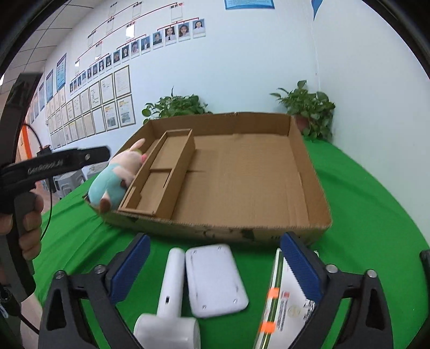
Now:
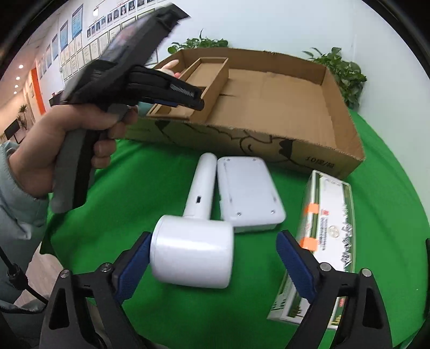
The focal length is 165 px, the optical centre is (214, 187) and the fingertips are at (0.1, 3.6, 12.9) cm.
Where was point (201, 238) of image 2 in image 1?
[171, 334]
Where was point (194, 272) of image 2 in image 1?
out of view
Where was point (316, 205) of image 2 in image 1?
[277, 289]
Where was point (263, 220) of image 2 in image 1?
[226, 309]
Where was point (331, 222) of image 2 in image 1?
[291, 302]
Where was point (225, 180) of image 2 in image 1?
[192, 274]
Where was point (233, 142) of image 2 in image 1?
[198, 234]
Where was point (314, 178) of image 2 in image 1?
[277, 259]
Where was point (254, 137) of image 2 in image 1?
[215, 230]
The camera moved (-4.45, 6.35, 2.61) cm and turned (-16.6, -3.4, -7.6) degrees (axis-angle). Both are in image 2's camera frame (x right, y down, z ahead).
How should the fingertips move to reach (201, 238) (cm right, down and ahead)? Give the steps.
In image 1: (171, 334)
Lens distortion: too large to triangulate
Depth by eye ≈ 12.6 cm
Right of the camera ≈ -1.0 cm
Down from the camera ≈ 4.1 cm
Offset = (right, down, depth) - fingertips = (-1.0, 4.1, 12.6) - (0.1, 3.6, 12.9) = (-1.1, 0.5, -0.3) cm
Would the fingertips close on that exact spot? yes
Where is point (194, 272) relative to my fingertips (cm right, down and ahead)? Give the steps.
In image 1: out of view, so can't triangulate
Depth by eye ≈ 11.6 cm
Right of the camera ≈ -1.6 cm
Down from the camera ≈ 6.7 cm
Offset = (right, down, depth) - fingertips = (-1.6, 6.7, 11.6) - (0.1, 3.6, 12.9) = (-1.7, 3.1, -1.3) cm
Would the fingertips close on that exact spot? no
